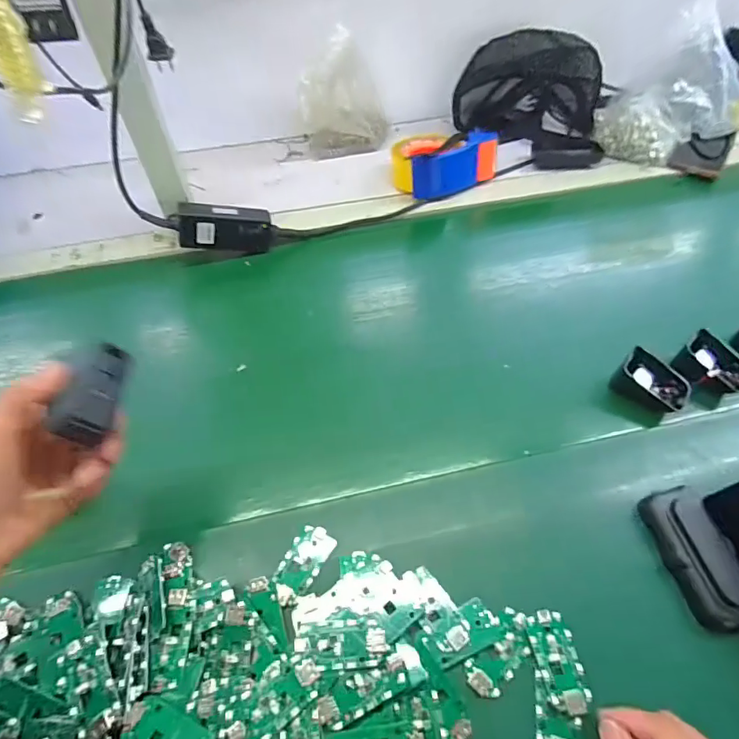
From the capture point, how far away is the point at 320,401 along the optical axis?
746mm

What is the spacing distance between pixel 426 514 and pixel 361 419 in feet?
1.20

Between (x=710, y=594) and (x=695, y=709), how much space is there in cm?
9.4

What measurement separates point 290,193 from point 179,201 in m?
0.18

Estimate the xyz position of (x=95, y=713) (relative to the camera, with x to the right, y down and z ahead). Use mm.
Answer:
(-181, 228, 308)

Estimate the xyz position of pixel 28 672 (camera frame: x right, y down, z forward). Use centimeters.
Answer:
(-23.9, 21.2, 32.5)

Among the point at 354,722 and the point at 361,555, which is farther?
the point at 361,555

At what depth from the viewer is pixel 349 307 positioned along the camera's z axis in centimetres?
73.1

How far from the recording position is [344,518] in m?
0.40

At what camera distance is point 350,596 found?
1.192 feet

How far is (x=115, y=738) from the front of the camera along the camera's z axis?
0.989ft

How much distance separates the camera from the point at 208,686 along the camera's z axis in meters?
0.32

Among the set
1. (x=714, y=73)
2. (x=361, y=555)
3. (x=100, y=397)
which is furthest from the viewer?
(x=714, y=73)

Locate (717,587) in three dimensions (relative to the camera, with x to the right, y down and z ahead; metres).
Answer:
(0.266, 0.167, 0.356)

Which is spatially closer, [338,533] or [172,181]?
[338,533]

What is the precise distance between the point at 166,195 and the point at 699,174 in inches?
31.57

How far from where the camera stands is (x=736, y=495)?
1.227 ft

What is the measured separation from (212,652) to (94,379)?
21.0cm

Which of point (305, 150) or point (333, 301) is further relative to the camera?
point (305, 150)

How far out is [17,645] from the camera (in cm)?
33.8

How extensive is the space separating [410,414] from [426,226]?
0.29m

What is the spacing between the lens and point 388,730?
31.1 centimetres

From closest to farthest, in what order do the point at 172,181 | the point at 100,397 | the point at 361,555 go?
the point at 100,397 < the point at 361,555 < the point at 172,181
